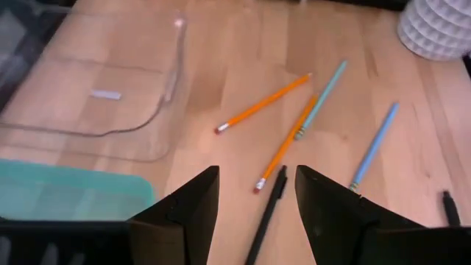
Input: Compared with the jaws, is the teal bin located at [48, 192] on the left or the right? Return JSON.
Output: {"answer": "left"}
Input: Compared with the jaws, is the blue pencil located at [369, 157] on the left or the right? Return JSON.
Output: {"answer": "right"}
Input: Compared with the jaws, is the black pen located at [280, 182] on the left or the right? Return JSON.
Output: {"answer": "right"}
